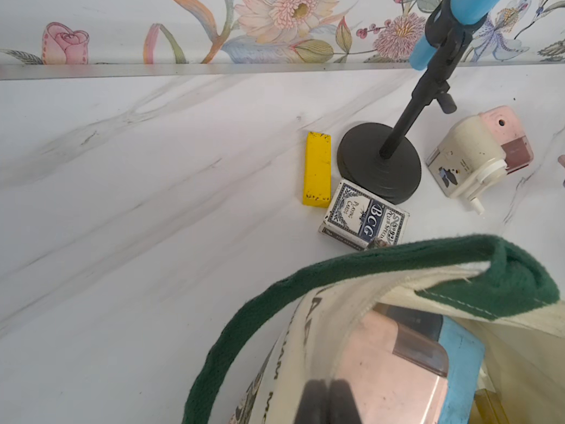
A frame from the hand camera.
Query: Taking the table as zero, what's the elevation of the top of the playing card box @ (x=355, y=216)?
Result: 2.1 cm.
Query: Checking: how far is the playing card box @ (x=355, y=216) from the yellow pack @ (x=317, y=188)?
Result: 5.2 cm.
